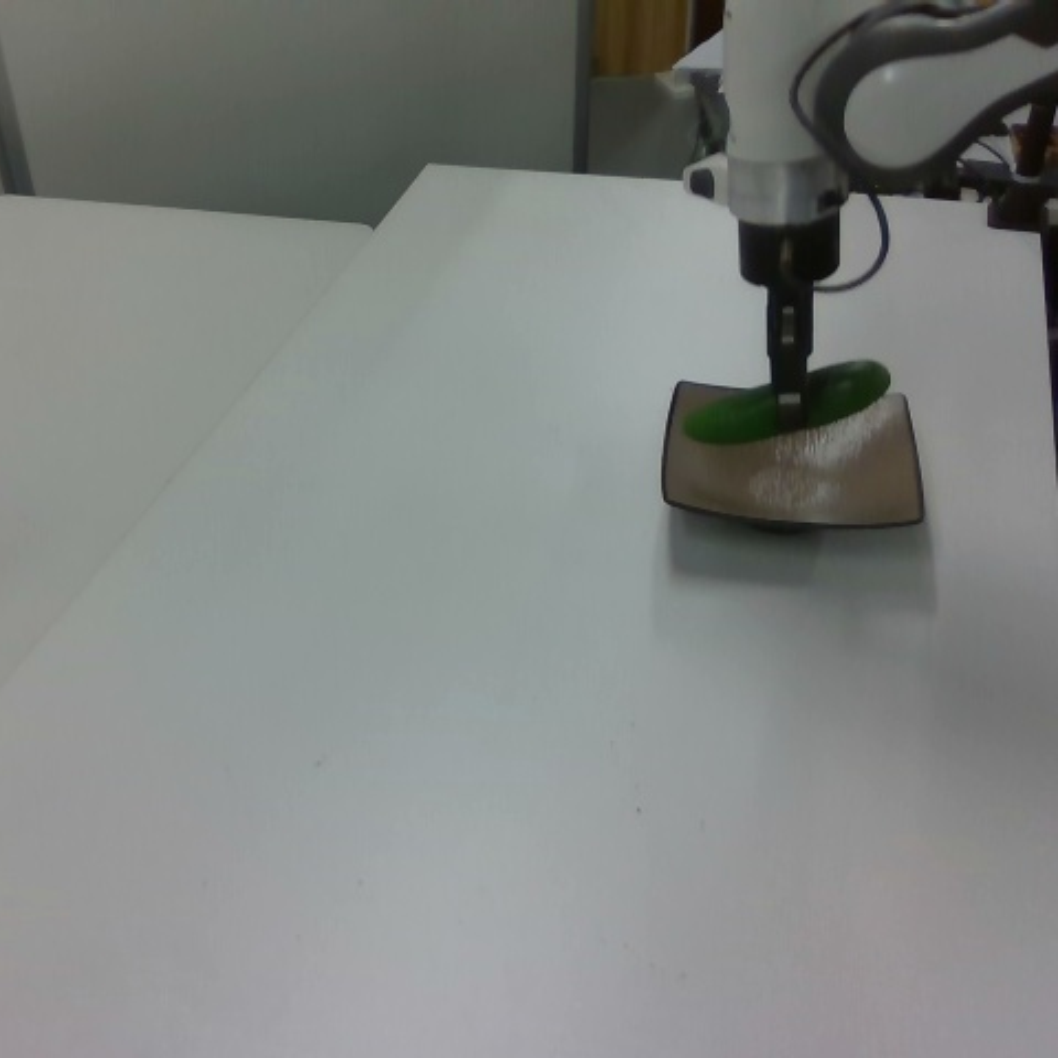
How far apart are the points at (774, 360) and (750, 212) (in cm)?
11.5
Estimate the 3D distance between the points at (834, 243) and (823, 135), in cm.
15.5
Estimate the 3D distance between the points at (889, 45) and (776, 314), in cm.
24.4
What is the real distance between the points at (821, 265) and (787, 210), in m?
0.059
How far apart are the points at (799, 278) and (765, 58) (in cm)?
17.1
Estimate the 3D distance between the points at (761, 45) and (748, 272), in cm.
17.8
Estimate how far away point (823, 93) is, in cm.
87.3
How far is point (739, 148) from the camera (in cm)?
98.7
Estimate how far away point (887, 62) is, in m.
0.835
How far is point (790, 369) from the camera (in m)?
1.041
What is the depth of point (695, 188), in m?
1.068
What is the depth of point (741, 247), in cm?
104.4
